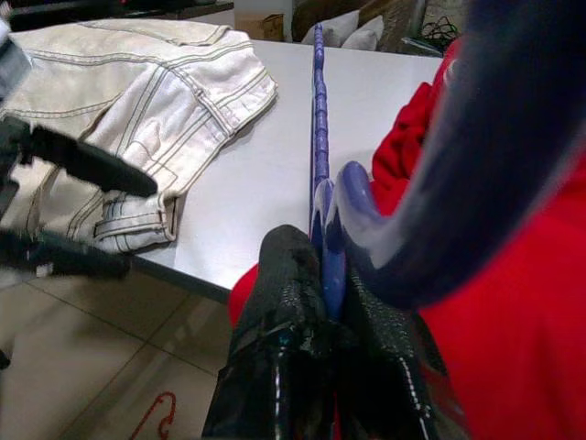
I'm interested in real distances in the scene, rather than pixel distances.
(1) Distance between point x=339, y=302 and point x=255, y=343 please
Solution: About 0.020 m.
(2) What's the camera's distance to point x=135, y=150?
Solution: About 0.324 m.
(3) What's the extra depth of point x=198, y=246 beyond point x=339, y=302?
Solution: About 0.184 m.
